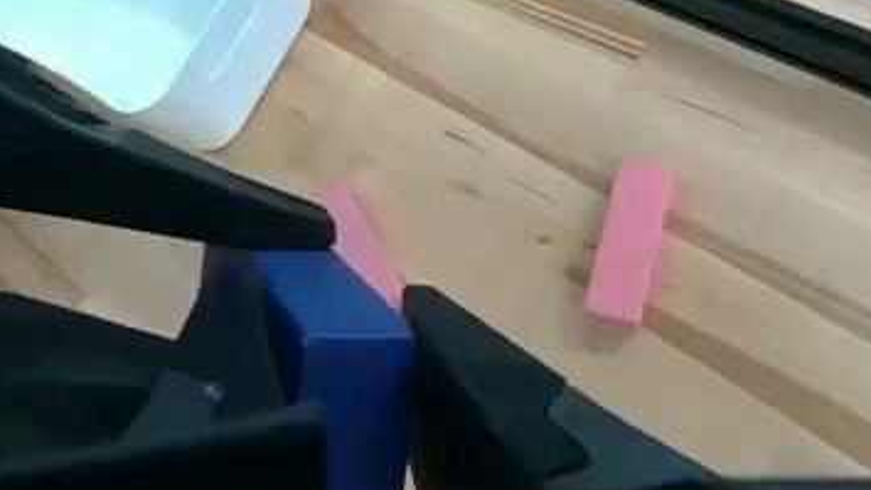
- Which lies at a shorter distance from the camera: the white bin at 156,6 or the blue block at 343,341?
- the blue block
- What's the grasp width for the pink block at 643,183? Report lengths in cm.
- 2.5 centimetres
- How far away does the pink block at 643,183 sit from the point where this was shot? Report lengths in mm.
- 369 millimetres
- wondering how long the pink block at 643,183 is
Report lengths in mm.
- 76 millimetres
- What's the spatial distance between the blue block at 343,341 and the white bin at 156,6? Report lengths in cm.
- 48.3 centimetres
